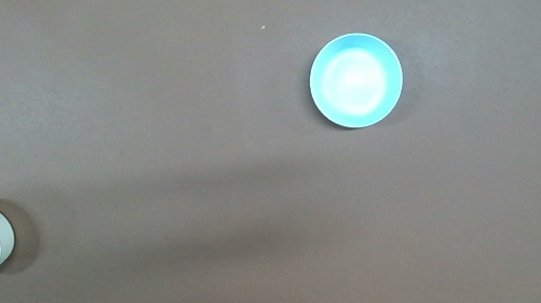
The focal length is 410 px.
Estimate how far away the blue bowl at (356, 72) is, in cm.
53.6
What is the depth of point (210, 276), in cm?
62.5
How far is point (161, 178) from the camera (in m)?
0.599
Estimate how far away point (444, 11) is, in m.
0.545
